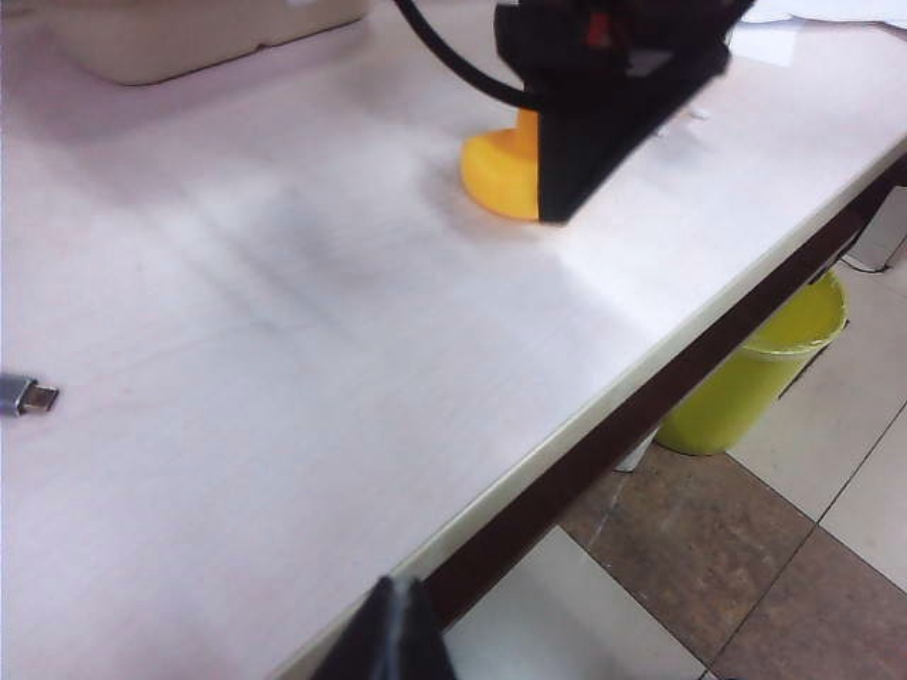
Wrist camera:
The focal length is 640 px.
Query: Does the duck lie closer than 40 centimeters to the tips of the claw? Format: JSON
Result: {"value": true}
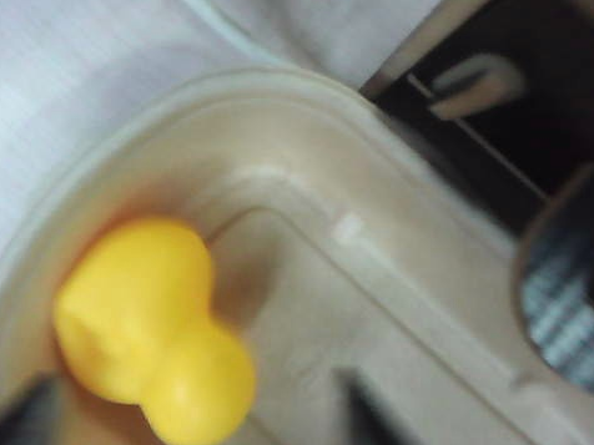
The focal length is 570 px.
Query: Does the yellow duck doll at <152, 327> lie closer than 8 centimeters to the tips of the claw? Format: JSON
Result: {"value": true}
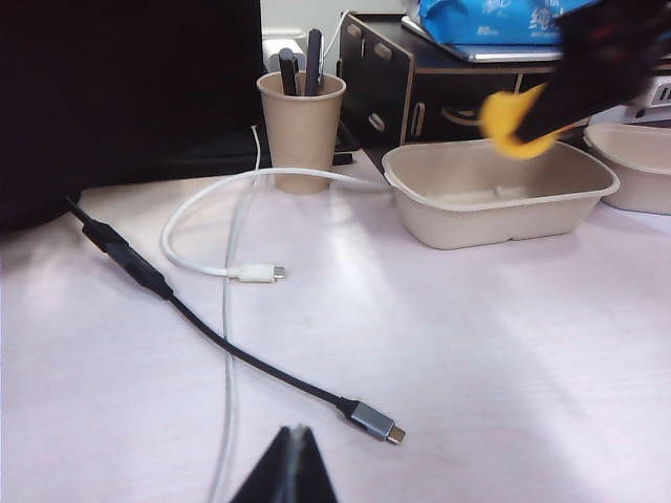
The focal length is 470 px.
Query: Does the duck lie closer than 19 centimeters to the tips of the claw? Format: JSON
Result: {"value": false}
